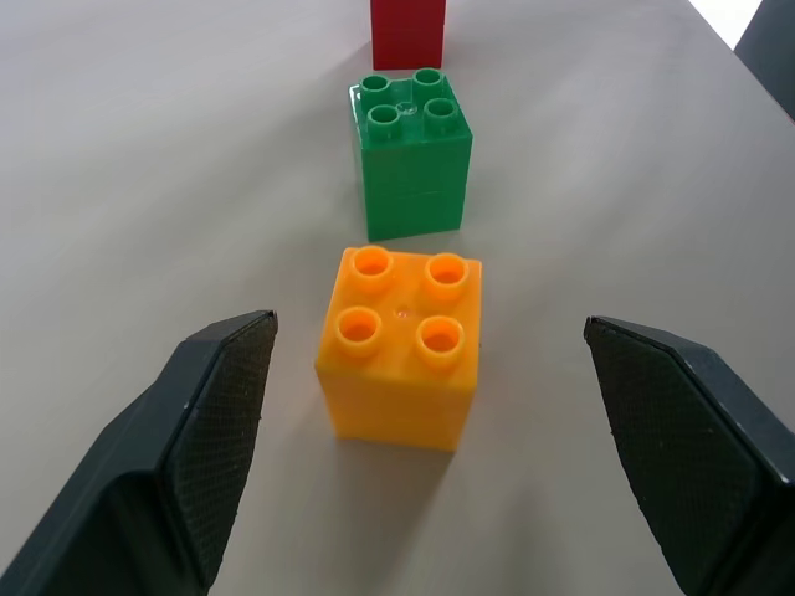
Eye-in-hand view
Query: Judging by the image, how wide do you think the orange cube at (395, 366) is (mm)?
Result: 33 millimetres
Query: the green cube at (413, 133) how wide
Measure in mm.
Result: 34 millimetres
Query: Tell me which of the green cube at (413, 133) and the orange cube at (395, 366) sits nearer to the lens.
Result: the orange cube
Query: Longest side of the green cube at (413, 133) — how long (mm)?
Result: 50 millimetres
